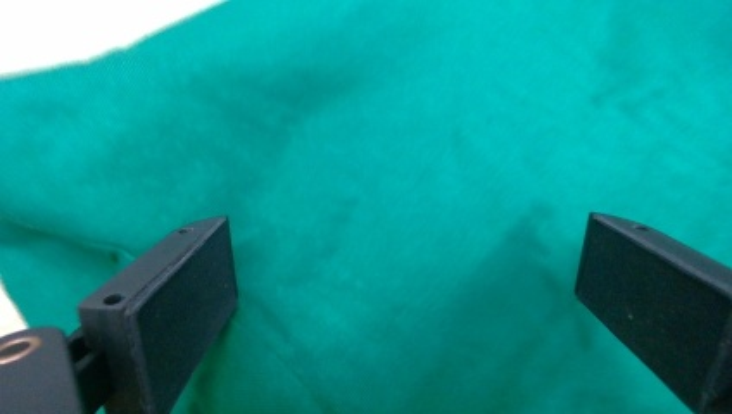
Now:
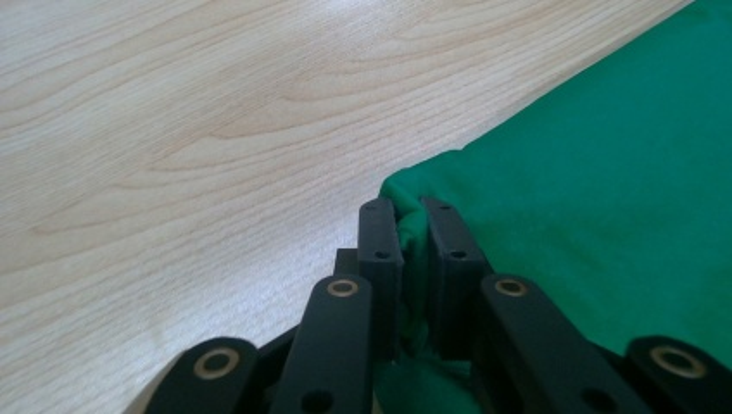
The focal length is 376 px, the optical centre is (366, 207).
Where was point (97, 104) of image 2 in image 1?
out of view
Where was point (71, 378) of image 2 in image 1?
out of view
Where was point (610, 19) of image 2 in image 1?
out of view
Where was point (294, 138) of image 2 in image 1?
out of view
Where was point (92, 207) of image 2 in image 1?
out of view
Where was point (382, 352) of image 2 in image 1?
out of view
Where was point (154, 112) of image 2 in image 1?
out of view
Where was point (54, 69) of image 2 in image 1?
out of view
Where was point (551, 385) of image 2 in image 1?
on the gripper
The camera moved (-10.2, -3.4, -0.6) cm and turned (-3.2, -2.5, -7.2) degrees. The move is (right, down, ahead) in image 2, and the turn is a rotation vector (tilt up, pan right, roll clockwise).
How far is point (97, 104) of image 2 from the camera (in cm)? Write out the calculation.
In image 1: out of view, so can't triangulate
Depth by eye ~ 13.7 cm
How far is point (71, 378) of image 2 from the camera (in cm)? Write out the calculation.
In image 1: out of view, so can't triangulate
Depth by eye ~ 10.7 cm
